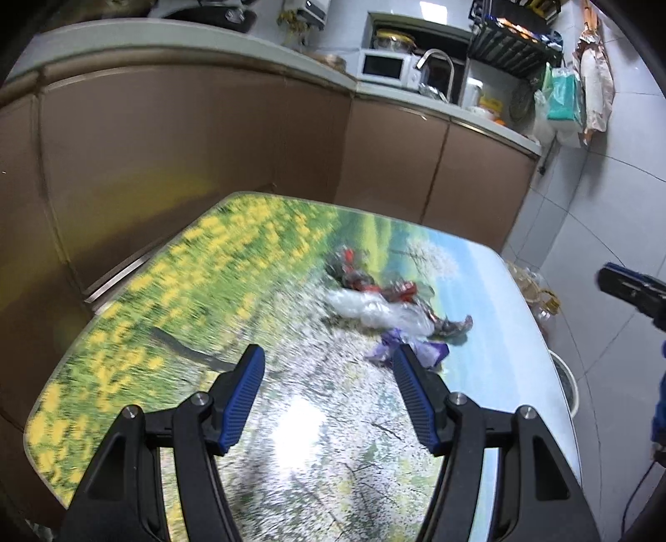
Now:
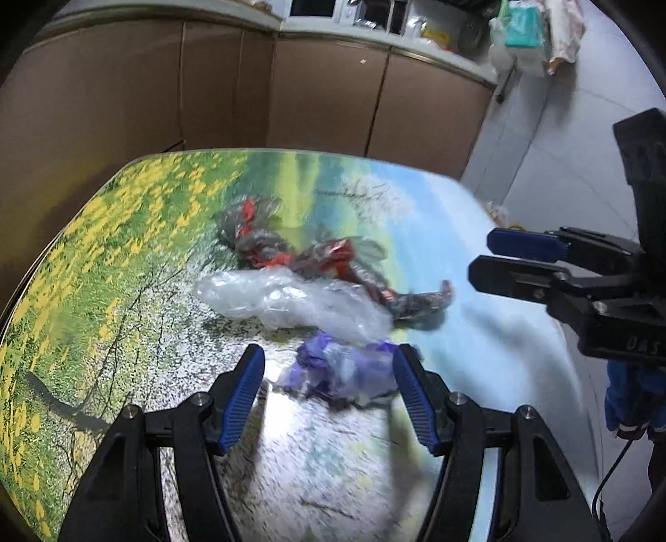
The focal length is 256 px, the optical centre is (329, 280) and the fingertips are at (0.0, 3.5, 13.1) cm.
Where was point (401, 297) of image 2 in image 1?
[440, 320]
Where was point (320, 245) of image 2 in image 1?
[398, 283]
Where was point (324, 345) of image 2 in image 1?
[399, 333]
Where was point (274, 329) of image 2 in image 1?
[367, 326]
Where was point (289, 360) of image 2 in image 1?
[373, 344]
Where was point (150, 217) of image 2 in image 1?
[268, 244]
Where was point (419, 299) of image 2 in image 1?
[451, 324]
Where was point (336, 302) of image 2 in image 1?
[406, 314]
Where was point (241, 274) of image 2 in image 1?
[351, 291]
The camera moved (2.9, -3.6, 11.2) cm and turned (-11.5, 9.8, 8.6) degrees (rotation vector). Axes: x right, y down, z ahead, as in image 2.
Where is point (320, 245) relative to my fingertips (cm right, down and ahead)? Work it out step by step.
Same point in image 1: (398, 283)
Lens distortion: too large to triangulate
Estimated depth ≈ 15.3 cm
Right of the camera = (x - centre x) × depth / focal length = (320 - 329) × 15.3 / 256 = -0.5 cm
Down from the camera = (y - centre y) × depth / focal length = (245 - 280) × 15.3 / 256 = -2.1 cm
Offset = (right, down, depth) - fingertips = (-0.5, -2.1, 15.3) - (0.0, 3.5, 13.1) = (-0.5, -5.6, 2.2) cm
Is that point where the fingertips would close? no
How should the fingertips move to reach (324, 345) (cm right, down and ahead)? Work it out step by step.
Same point in image 1: (399, 333)
Lens distortion: small
Without the rotation = (399, 333) rotated by (11.5, -9.8, -8.6) degrees = (356, 273)
Disparity in y = 273 - 345 = -72 px
Pixels from centre = 273 - 280 = -7 px
Depth = (focal length × move down - pixels from centre × move ahead) / disparity = (256 × (-3.6) - (-7) × 11.2) / (-72) = (-921.6 - (-78.4)) / (-72) = -843.2 / (-72) = 11.7 cm
Right of the camera = (x - centre x) × depth / focal length = (324 - 329) × 11.7 / 256 = -0.2 cm
Down from the camera = (y - centre y) × depth / focal length = (345 - 280) × 11.7 / 256 = 3.0 cm
Offset = (right, down, depth) - fingertips = (-0.2, 3.0, 11.7) - (0.0, 3.5, 13.1) = (-0.2, -0.5, -1.4) cm
Is that point where the fingertips would close? yes
